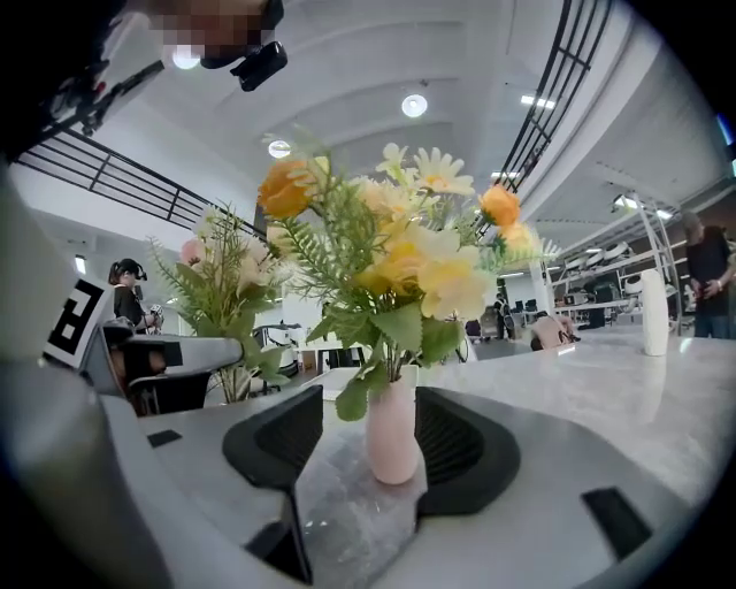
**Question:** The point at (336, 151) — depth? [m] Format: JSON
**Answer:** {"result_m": 4.489}

